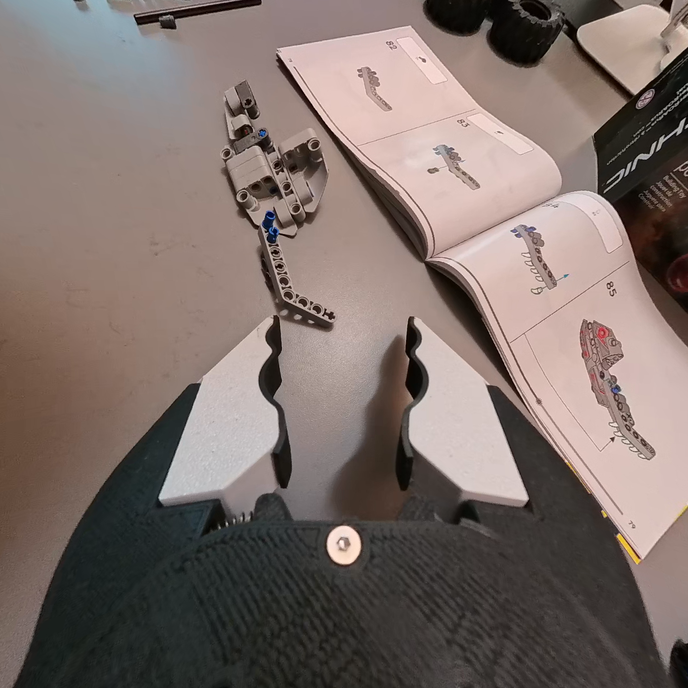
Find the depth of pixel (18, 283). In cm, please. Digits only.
14.0
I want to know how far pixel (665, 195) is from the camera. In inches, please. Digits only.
7.1
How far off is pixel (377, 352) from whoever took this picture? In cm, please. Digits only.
15.8
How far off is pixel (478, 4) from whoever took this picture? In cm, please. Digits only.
24.1
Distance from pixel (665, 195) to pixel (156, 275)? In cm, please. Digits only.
30.7
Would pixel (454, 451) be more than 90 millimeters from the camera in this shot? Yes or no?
No.
